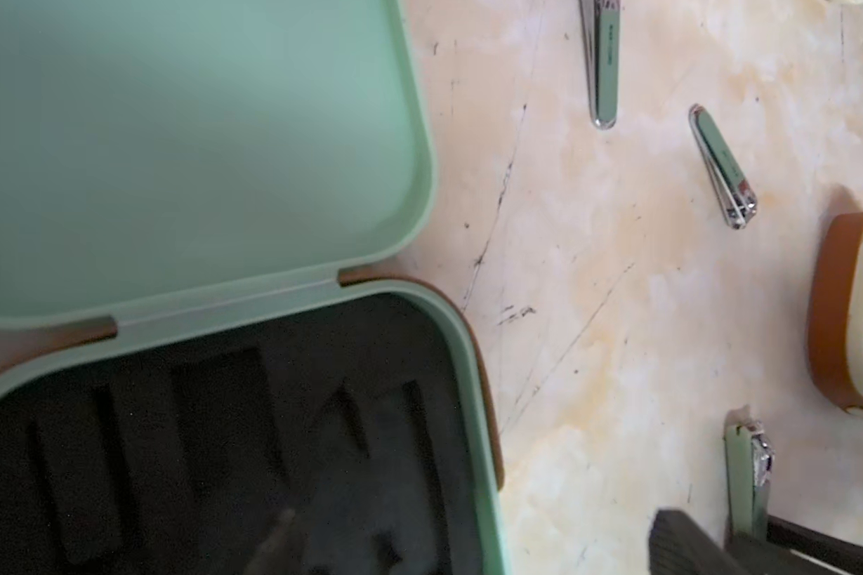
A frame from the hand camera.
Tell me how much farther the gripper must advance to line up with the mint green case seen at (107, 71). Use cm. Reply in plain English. Only counting the approach direction, the mint green case seen at (107, 71) is forward of the fingertip plane by 4.5cm.
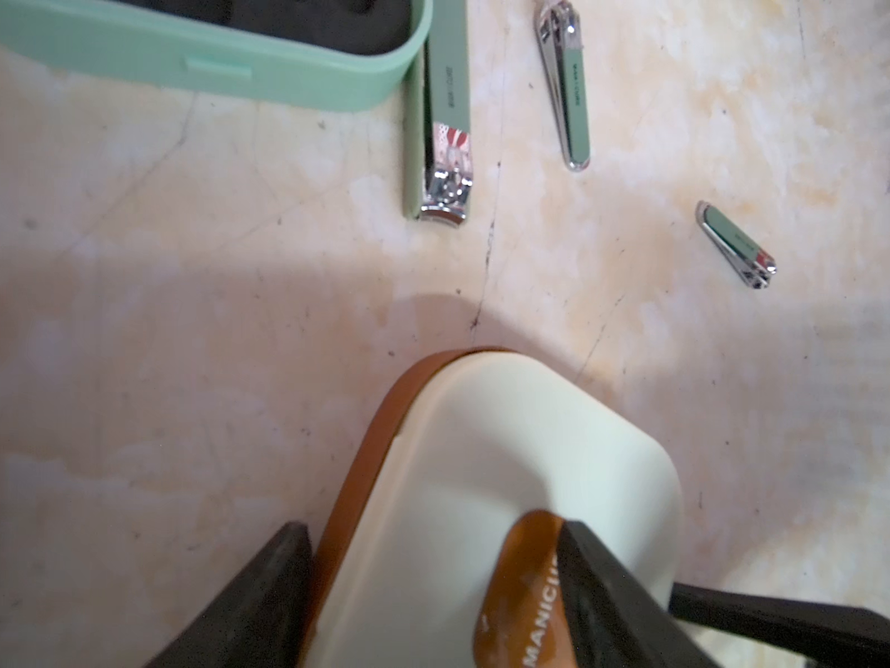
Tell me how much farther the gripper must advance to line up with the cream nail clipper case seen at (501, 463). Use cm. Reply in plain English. Only counting the approach direction, the cream nail clipper case seen at (501, 463) is forward of the fingertip plane by 0.6cm.
